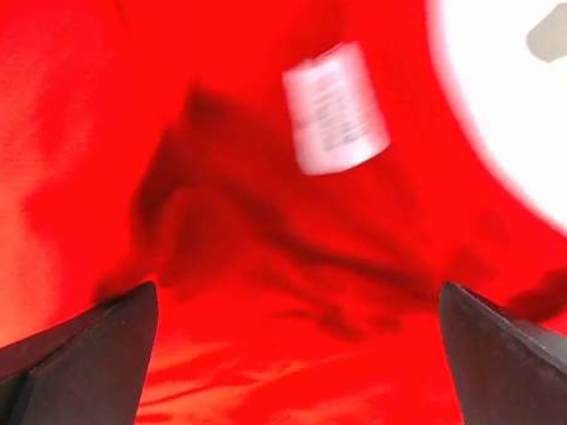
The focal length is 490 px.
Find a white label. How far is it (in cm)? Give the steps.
Position in the image: (335, 108)
Edge pixels: (314, 58), (349, 168)
Size in the image = sqrt((349 - 314)^2 + (168 - 58)^2) = 115 px
Physical size: about 3.0 cm
Depth = focal length * physical size / size in the image = 490 * 3.0 / 115 = 12.8 cm
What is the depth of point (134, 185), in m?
0.13
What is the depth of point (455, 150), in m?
0.13
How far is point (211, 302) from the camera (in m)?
0.15
